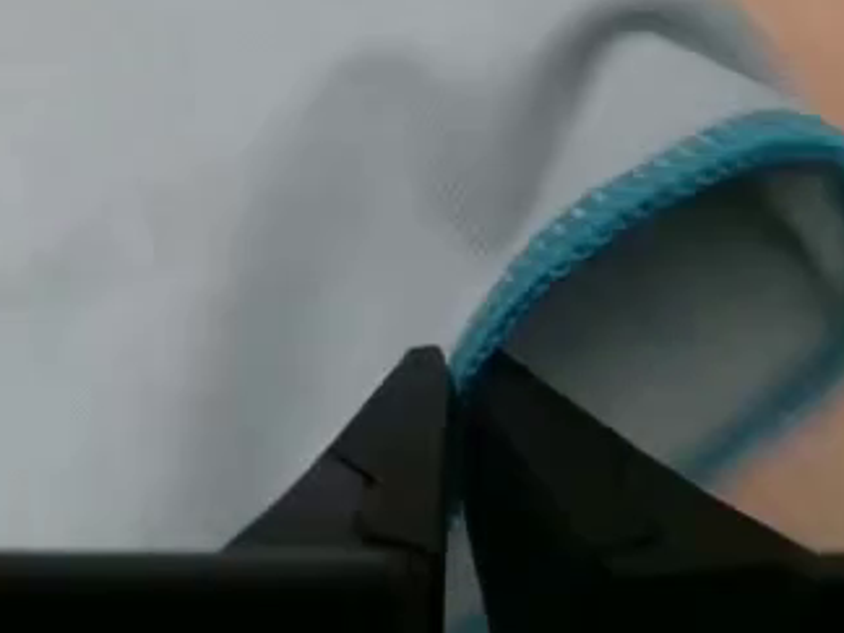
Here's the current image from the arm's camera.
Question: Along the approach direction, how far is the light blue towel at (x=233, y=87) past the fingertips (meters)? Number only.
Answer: 0.07

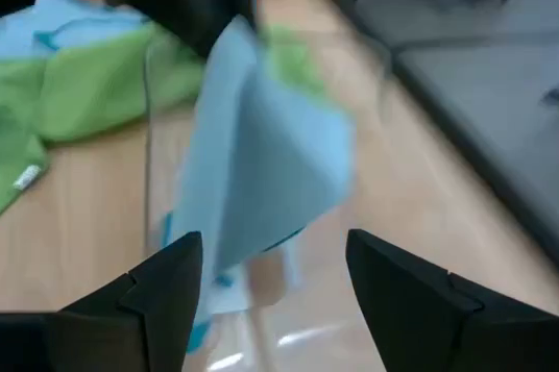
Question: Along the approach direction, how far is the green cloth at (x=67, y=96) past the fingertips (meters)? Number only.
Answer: 0.21

